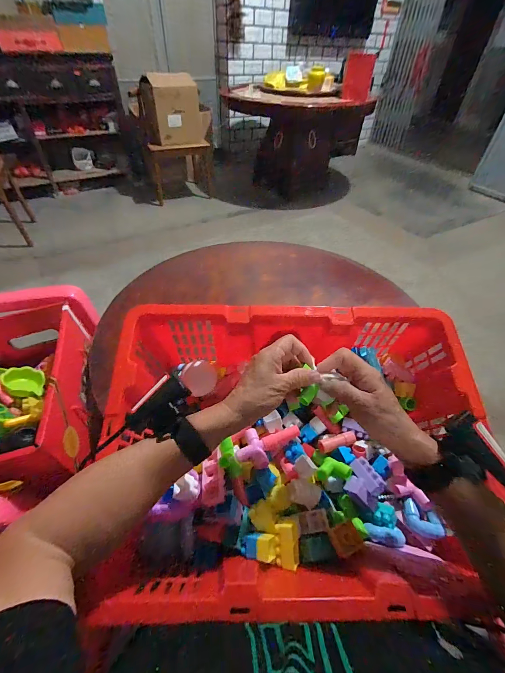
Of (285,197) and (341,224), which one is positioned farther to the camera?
(285,197)

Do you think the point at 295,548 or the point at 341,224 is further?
the point at 341,224

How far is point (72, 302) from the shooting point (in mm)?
709

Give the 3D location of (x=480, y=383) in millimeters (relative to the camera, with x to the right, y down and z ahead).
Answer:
(1100, 227, 1419)

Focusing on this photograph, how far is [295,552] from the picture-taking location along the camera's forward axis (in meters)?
0.354

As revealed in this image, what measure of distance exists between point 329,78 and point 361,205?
2.736 feet

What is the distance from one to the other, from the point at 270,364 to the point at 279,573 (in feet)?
0.785

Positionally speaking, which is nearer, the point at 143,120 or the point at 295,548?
the point at 295,548

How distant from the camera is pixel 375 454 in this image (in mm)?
425

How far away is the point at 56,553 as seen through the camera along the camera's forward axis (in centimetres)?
24.1

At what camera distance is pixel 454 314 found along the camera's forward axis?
5.004 feet

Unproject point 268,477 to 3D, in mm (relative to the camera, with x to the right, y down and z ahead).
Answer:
(22, 193, 402)

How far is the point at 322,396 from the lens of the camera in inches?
13.83

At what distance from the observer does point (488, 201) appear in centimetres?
209.1

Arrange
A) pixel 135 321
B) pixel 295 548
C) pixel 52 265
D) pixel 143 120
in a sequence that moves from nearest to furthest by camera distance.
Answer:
1. pixel 295 548
2. pixel 135 321
3. pixel 52 265
4. pixel 143 120

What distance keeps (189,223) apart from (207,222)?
0.462 feet

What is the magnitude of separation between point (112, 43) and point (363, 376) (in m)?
2.726

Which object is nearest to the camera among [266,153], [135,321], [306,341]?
[135,321]

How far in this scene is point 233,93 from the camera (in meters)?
2.067

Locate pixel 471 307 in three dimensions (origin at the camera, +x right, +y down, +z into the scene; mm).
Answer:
(1098, -148, 1474)

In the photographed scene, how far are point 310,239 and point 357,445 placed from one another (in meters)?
1.898

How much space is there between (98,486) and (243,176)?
2.611m

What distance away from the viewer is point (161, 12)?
195.3 cm
